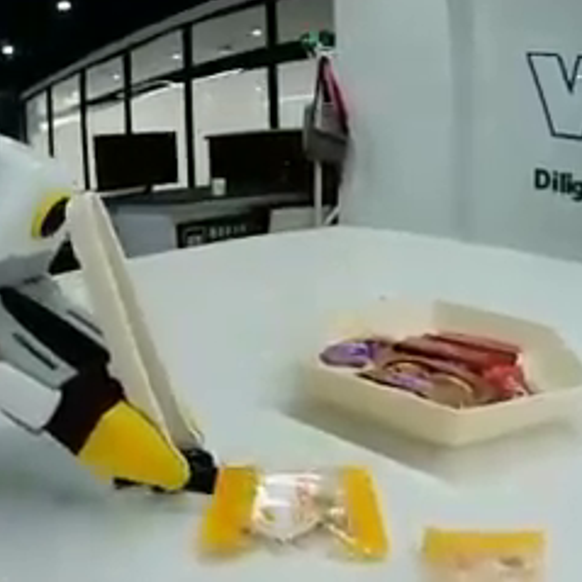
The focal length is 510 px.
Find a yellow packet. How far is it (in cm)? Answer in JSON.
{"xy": [264, 510], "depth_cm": 20.0}
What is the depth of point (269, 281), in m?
0.647
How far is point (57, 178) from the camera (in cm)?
21.1
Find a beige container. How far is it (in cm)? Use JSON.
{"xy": [544, 342], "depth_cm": 33.8}
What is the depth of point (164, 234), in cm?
216.7
